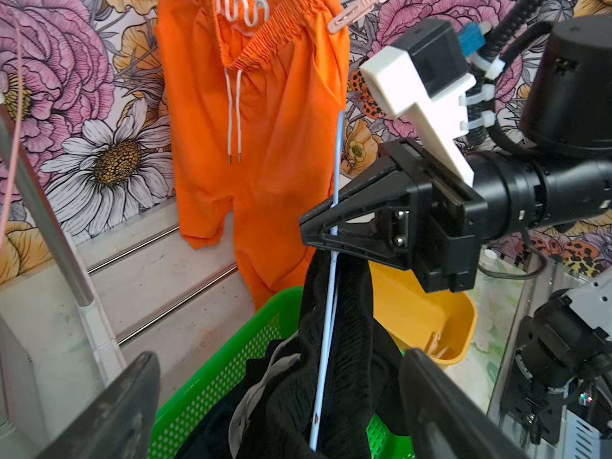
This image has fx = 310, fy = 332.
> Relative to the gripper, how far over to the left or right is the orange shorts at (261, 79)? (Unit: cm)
Something like 3.4 cm left.
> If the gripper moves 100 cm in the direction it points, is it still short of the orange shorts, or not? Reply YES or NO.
NO
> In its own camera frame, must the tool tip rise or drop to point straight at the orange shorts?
Up, in the camera frame.
